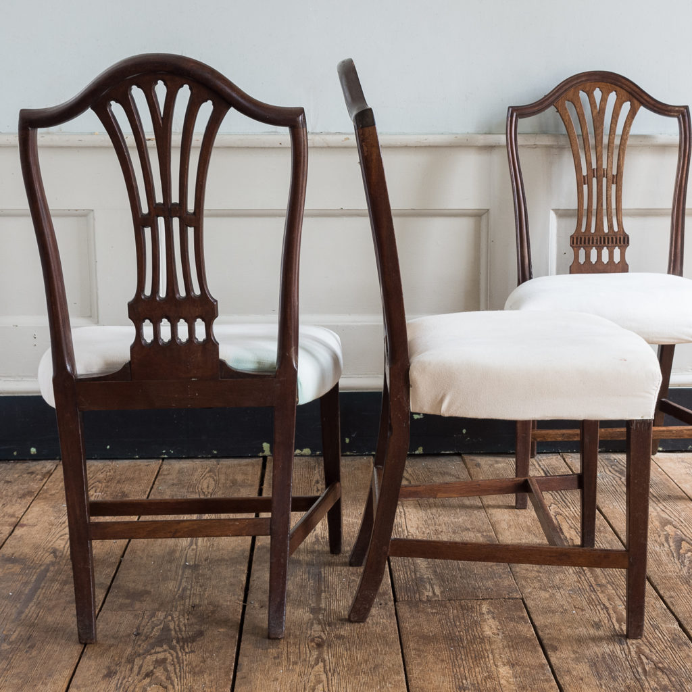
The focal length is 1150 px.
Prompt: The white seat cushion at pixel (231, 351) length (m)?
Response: About 0.51 m

